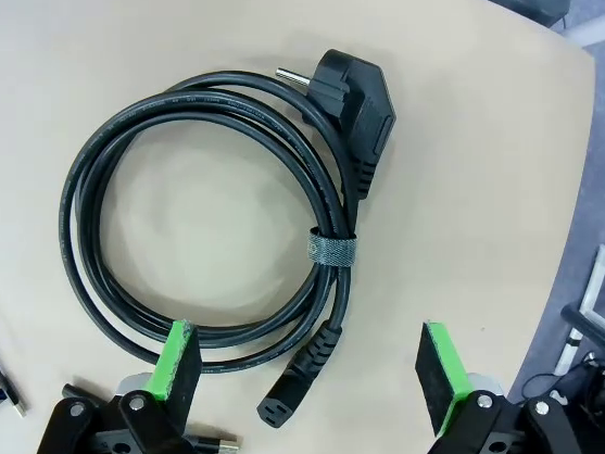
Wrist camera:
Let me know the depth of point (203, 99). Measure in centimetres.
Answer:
16.2 centimetres
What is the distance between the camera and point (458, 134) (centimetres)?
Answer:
18.8 centimetres
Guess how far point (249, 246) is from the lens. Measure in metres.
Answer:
0.201 metres
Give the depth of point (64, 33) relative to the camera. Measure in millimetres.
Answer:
179 millimetres
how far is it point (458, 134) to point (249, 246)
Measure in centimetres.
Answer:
12.3 centimetres
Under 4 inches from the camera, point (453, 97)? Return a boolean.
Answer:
false
